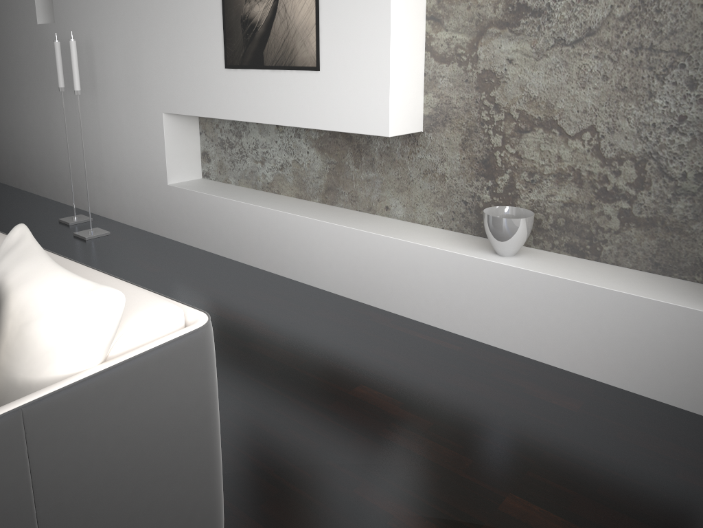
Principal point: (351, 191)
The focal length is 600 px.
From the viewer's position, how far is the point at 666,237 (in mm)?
2384

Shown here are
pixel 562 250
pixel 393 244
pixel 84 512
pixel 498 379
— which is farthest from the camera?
pixel 393 244

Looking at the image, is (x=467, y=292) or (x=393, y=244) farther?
(x=393, y=244)

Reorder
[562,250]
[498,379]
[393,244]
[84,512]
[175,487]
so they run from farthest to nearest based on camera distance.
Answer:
[393,244] → [562,250] → [498,379] → [175,487] → [84,512]

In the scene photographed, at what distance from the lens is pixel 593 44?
244 cm

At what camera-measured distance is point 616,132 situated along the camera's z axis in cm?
244

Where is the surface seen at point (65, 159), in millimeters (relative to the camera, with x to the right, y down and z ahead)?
(-2371, -267, 5012)

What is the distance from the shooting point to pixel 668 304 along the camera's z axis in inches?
84.9

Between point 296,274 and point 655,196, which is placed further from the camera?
point 296,274

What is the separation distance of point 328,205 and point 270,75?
32.2 inches

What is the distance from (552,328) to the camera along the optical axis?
246cm

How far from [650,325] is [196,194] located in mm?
2728

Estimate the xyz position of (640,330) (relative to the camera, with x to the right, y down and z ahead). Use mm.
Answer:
(1069, 513, 2234)

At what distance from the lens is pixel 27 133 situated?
5.41 metres

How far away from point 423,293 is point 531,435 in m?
0.93

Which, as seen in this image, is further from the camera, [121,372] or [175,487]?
[175,487]

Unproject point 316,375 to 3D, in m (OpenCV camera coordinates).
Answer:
(-0.14, 0.73, 2.41)

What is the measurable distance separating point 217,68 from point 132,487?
2.68 meters

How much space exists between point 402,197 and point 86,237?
91.5 inches

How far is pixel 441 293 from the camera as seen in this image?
2785mm

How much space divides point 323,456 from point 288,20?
82.6 inches

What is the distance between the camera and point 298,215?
3317 mm

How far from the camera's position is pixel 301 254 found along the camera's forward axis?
3.35 meters
